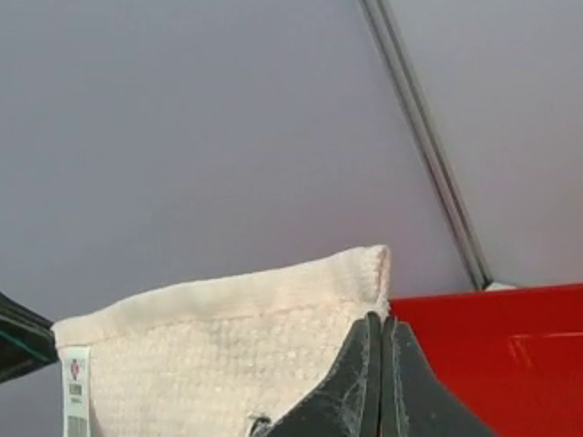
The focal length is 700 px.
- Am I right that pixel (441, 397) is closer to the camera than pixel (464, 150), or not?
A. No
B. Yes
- B. Yes
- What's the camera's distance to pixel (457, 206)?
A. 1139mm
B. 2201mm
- A. 1139mm
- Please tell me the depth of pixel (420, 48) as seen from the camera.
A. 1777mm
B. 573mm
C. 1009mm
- C. 1009mm
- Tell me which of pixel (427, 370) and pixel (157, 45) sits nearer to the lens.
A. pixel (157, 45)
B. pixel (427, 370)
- B. pixel (427, 370)
